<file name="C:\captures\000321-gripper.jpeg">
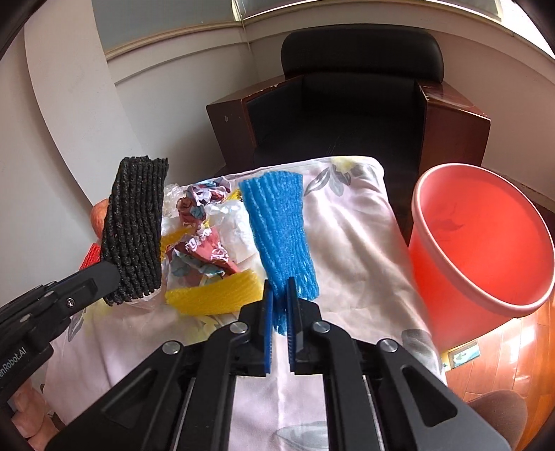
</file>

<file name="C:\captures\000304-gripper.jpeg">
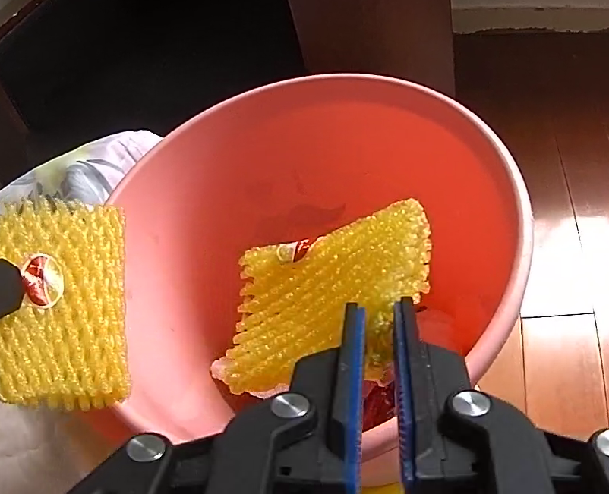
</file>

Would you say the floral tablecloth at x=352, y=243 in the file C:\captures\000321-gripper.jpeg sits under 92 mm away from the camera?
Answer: No.
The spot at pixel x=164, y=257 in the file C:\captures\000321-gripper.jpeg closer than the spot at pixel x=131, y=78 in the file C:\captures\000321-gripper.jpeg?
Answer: Yes.
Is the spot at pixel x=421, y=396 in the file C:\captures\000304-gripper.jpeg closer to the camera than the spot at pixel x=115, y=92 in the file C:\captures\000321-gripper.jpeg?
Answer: Yes.
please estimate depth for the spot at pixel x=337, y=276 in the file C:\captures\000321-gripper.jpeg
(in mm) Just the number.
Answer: 199
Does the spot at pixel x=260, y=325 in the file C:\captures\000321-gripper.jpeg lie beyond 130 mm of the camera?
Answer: No.
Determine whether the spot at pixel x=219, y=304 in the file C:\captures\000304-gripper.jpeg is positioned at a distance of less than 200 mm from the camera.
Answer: No.
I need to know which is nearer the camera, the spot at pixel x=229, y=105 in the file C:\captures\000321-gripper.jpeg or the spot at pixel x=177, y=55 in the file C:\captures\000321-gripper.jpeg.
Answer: spot at pixel x=229, y=105 in the file C:\captures\000321-gripper.jpeg
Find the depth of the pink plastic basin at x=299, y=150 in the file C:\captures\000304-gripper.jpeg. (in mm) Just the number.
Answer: 309
